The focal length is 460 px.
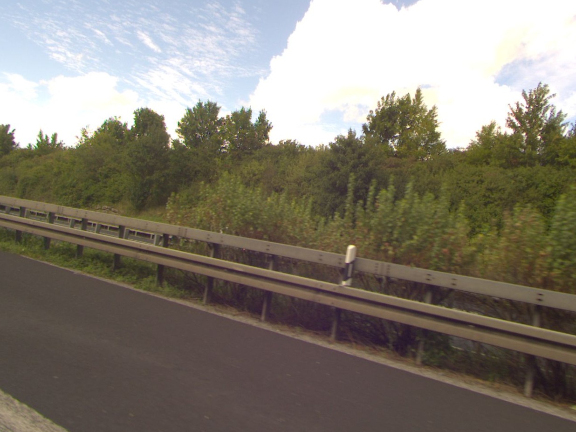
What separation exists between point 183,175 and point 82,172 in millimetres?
13697

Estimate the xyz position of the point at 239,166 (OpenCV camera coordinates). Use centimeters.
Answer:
(-448, -438, 4298)

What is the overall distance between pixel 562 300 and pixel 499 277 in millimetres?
755

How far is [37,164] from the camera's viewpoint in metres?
69.9

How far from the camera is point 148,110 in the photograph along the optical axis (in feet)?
193

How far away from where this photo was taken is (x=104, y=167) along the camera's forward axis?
173 ft

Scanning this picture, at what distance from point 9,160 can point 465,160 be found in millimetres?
69477

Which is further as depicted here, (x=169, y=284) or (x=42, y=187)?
(x=42, y=187)

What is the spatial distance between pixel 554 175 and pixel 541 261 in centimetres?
2357

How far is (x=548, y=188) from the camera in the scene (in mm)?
25316

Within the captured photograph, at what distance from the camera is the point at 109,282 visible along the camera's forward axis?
29.0ft

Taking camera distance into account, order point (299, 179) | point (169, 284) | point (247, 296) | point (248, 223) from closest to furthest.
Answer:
1. point (248, 223)
2. point (247, 296)
3. point (169, 284)
4. point (299, 179)

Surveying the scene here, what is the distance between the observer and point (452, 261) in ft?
20.2

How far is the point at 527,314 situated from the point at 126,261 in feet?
26.3

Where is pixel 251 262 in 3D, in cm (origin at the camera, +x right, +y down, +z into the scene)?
(-65, 81, 836)

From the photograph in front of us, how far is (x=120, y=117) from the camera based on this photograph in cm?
6498

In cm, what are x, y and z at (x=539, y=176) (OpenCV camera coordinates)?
(1482, -224, 2628)

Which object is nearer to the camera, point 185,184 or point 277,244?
point 277,244

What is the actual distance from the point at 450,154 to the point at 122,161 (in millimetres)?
37215

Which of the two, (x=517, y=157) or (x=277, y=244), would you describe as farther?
(x=517, y=157)

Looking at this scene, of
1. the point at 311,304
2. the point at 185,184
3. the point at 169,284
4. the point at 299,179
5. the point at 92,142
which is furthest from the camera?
the point at 92,142

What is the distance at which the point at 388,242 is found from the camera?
6438 mm

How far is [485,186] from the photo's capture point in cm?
2743
